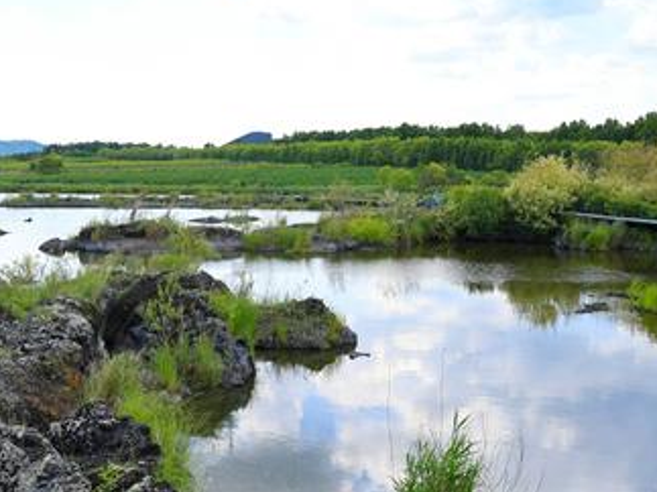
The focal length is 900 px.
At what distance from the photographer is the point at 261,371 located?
16.4 meters

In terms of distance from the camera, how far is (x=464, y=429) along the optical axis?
1261 cm

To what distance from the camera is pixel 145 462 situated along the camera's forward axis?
8692mm

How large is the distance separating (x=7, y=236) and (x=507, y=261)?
2350 centimetres

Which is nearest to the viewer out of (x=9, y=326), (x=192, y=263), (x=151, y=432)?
(x=151, y=432)

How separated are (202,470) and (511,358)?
8.38 m

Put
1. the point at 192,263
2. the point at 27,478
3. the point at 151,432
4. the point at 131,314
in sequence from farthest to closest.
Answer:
the point at 192,263 → the point at 131,314 → the point at 151,432 → the point at 27,478

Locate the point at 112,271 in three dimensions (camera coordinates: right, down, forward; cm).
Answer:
(-501, 60, 2073)

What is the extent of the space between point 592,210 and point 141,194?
42.1 meters

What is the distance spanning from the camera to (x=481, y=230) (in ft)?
140

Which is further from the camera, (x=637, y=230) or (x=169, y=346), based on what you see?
(x=637, y=230)

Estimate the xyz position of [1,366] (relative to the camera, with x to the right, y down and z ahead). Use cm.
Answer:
(-392, 145, 1059)

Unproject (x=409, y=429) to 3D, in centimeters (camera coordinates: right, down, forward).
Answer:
(114, 259, 1265)

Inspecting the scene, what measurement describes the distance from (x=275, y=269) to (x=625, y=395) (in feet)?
60.5

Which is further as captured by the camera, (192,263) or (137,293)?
(192,263)

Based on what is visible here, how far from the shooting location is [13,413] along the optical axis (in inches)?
379

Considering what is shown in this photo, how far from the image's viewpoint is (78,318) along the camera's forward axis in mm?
14488

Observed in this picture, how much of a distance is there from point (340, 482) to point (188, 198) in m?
60.4

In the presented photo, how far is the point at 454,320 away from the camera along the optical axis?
21.8 m

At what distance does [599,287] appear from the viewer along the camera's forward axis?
27379mm

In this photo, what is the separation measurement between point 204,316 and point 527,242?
2833 cm

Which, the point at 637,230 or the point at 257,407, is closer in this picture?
the point at 257,407

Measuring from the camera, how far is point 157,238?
121 feet
